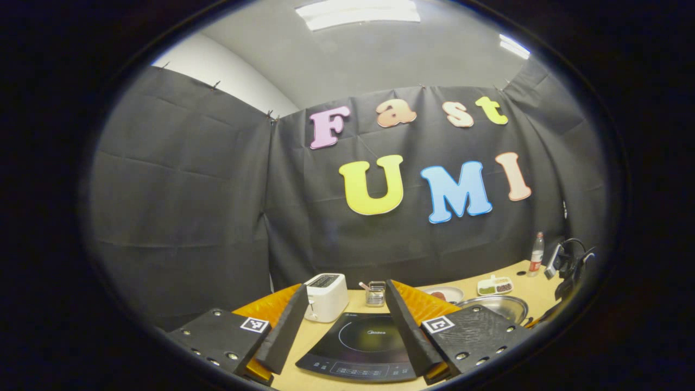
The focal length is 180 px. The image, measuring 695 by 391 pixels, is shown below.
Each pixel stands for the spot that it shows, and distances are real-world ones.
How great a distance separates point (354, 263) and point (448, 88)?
1.660 m

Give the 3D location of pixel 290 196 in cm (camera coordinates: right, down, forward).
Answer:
(-35.8, -2.0, 106.0)

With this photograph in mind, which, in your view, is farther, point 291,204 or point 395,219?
point 291,204

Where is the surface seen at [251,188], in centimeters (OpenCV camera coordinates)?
(-63.4, -7.8, 102.8)

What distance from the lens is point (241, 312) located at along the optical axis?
0.258 ft

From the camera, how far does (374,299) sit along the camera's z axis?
63.3cm

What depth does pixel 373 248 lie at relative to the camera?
2.894 feet

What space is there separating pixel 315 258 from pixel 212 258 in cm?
59.7

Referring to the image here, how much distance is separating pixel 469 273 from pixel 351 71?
119.33 inches

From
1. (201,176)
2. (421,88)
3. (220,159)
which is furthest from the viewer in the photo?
(421,88)

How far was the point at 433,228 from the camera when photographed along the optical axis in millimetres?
821

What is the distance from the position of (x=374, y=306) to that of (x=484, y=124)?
55.84 inches

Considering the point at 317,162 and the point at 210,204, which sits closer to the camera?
the point at 210,204

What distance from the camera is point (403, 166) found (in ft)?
3.039

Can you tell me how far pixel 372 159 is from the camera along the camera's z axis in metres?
0.985

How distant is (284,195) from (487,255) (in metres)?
1.307

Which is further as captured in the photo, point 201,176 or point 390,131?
point 390,131

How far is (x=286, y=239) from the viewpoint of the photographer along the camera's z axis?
1.004 m

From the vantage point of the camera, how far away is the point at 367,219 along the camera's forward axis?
91.6 cm

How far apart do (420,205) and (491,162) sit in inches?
23.04

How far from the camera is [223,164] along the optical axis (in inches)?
34.12

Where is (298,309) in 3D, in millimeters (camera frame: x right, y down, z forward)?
(-40, 103, 112)

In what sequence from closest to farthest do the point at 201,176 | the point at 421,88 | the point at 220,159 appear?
the point at 201,176, the point at 220,159, the point at 421,88
